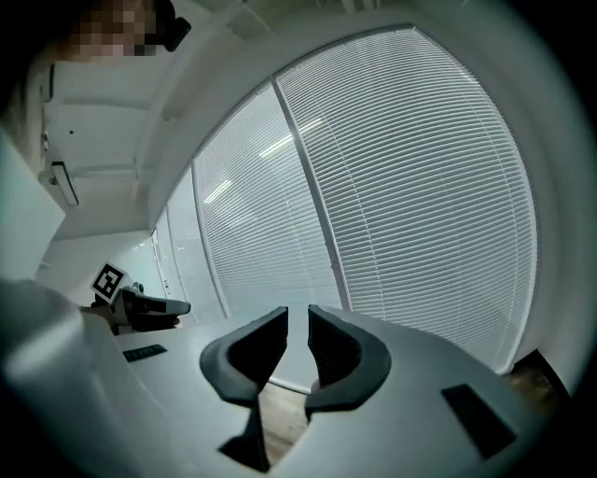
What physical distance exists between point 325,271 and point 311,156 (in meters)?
0.577

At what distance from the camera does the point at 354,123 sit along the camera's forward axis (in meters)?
0.525

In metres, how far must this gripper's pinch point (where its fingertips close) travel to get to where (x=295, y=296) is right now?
0.730

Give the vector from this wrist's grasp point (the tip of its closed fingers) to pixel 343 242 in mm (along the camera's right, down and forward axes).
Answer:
(219, -28, 508)

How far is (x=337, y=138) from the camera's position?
0.577m

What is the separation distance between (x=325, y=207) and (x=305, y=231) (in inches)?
6.14

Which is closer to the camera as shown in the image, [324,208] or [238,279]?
[324,208]

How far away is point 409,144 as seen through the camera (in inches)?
16.97

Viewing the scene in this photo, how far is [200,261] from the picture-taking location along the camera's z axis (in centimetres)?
129.2

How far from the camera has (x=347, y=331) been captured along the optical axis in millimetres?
64

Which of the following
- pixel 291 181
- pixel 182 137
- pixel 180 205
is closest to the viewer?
pixel 291 181

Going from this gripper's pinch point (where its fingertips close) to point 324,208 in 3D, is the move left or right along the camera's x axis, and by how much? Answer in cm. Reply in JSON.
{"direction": "right", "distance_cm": 13.3}

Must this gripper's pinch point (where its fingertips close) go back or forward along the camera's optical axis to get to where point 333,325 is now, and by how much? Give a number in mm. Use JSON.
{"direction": "back", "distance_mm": 35}

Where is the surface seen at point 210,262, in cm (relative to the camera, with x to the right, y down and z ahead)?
(-80.3, 24.4, 118.0)

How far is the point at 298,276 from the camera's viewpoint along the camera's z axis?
0.756 meters

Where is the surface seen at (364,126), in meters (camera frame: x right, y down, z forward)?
(0.309, -0.504, 0.509)

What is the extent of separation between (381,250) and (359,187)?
28.8 cm

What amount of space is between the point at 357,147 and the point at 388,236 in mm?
412

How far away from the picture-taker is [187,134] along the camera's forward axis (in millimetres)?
954

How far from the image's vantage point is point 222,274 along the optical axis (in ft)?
3.646

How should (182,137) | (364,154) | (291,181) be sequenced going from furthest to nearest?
(182,137) > (291,181) > (364,154)

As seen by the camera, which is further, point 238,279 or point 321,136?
point 238,279

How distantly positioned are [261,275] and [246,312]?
0.403 metres

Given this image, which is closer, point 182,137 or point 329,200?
point 329,200

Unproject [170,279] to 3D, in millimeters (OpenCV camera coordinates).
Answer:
(-2397, 815, 2075)

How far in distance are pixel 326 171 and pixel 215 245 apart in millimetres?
1054

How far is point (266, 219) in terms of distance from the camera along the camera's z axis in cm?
82.2
